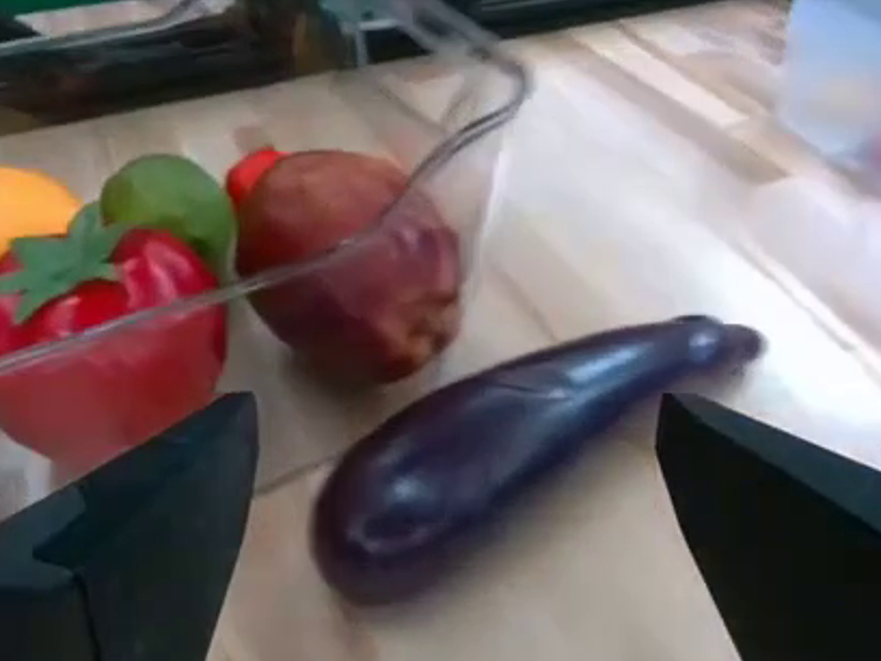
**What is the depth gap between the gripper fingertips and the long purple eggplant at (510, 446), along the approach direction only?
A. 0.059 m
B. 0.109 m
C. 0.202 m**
A

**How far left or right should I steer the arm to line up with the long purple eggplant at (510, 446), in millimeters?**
15 mm to the right

